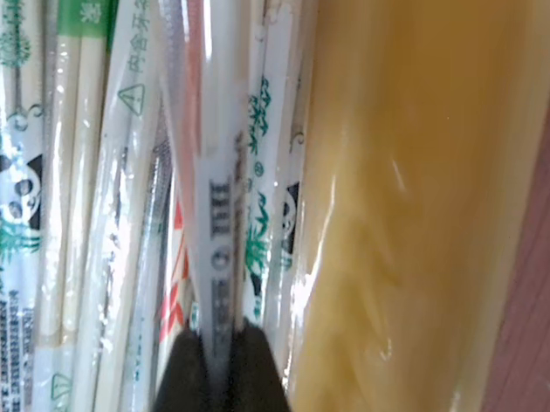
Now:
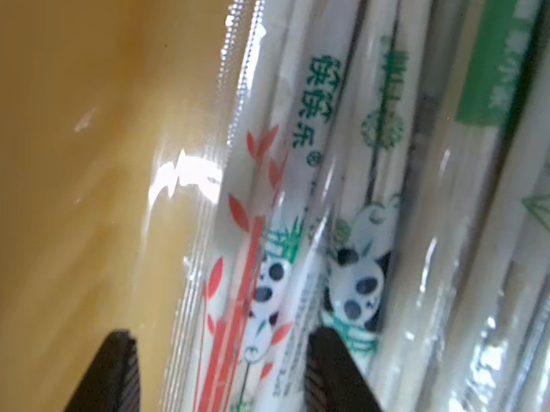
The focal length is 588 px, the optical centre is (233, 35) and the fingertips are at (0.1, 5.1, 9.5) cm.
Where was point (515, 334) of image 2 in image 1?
[135, 212]
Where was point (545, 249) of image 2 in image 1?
[137, 130]
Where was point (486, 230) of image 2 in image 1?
[103, 125]
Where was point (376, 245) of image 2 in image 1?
[25, 150]
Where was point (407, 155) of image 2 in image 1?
[40, 71]
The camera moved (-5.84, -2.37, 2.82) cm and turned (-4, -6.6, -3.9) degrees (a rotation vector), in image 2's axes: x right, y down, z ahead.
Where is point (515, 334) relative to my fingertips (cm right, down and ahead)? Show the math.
Match in image 1: (135, 212)
Lens distortion: small
Without the rotation = (135, 212) rotated by (4, 6.6, 3.9) degrees = (195, 162)
Disparity in x = 195 - 515 = -320 px
Pixels from centre = 195 - 233 = -38 px
Depth = (focal length · move right - pixels from centre · move ahead) / disparity = (588 · (-5.84) - (-38) · 2.82) / (-320) = (-3433.92 - (-107.16)) / (-320) = -3326.76 / (-320) = 10.4 cm
Right of the camera ≈ 5.0 cm
Down from the camera ≈ 4.9 cm
Offset = (right, down, depth) - fingertips = (5.0, 4.9, 10.4) - (0.1, 5.1, 9.5) = (4.9, -0.2, 0.9) cm
Between the fingers? maybe
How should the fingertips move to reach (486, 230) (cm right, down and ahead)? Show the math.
Match in image 1: (103, 125)
Lens distortion: small
Without the rotation = (103, 125) rotated by (4, 6.6, 3.9) degrees = (169, 76)
Disparity in x = 169 - 486 = -317 px
Pixels from centre = 169 - 233 = -64 px
Depth = (focal length · move right - pixels from centre · move ahead) / disparity = (588 · (-5.84) - (-64) · 2.82) / (-317) = (-3433.92 - (-180.48)) / (-317) = -3253.44 / (-317) = 10.3 cm
Right of the camera ≈ 4.5 cm
Down from the camera ≈ 3.2 cm
Offset = (right, down, depth) - fingertips = (4.5, 3.2, 10.3) - (0.1, 5.1, 9.5) = (4.4, -1.9, 0.8) cm
Between the fingers? no
